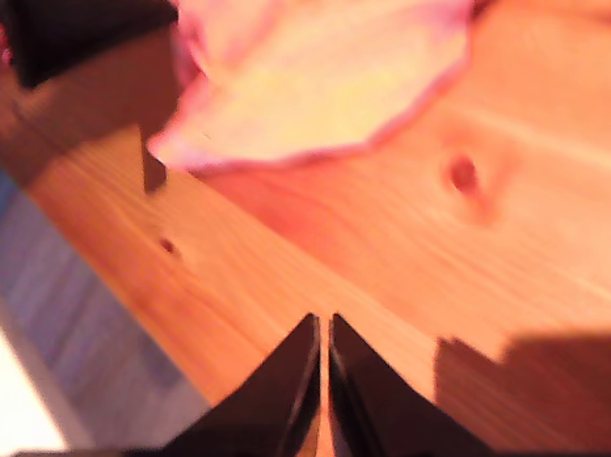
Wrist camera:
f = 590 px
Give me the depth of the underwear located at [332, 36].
0.288 meters
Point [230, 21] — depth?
0.338 meters
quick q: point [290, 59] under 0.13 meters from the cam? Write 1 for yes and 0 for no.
0
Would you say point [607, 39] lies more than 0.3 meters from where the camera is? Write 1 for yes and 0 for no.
0
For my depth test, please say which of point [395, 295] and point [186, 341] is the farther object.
point [186, 341]
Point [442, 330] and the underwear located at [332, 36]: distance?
0.150 meters
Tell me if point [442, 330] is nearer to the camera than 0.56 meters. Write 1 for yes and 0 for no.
1
